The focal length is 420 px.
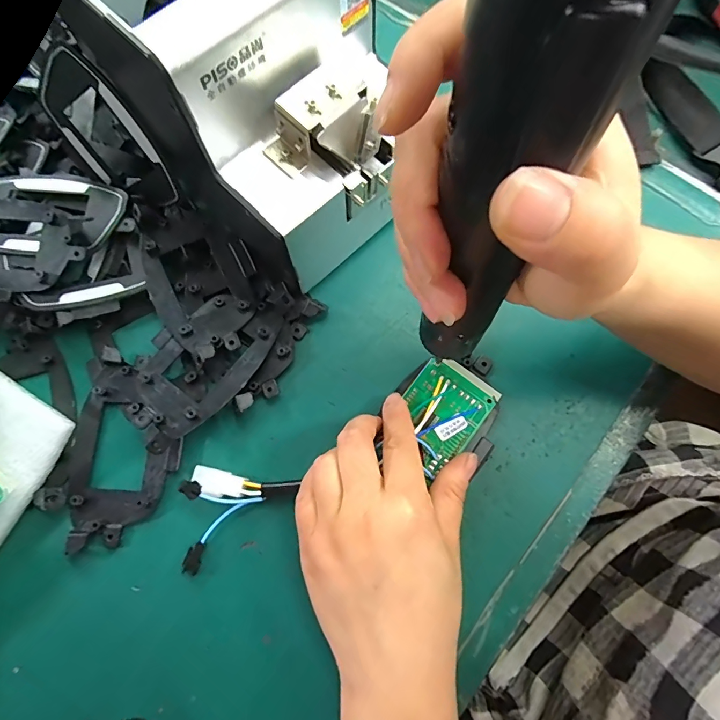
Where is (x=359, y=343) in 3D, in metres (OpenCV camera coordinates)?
(-0.001, -0.011, 0.291)

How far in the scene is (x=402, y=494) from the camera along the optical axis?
206mm

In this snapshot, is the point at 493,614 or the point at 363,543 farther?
the point at 493,614

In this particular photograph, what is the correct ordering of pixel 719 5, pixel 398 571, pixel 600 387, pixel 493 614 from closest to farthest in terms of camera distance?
pixel 398 571 < pixel 493 614 < pixel 600 387 < pixel 719 5

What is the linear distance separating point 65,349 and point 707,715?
399 mm

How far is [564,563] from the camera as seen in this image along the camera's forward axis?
1.156ft

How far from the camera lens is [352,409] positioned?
0.279 meters

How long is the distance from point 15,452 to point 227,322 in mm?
146

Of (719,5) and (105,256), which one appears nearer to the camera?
(105,256)

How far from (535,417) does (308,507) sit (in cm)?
15.6

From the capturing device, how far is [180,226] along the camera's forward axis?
302 mm

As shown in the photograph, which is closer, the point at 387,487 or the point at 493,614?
the point at 387,487

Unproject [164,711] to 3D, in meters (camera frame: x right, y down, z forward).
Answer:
(-0.107, 0.193, 0.234)

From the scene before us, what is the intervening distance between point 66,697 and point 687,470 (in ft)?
1.592

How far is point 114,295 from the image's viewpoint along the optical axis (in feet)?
0.945

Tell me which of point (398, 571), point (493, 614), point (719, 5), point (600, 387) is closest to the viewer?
point (398, 571)

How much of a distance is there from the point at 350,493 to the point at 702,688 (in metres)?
0.174

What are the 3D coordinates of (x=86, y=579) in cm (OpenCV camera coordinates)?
(-16.2, 13.0, 25.1)

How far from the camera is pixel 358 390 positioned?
0.928ft

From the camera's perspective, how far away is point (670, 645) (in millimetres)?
224

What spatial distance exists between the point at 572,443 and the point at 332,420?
155mm

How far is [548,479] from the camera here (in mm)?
267

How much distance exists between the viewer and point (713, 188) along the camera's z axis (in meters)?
0.324
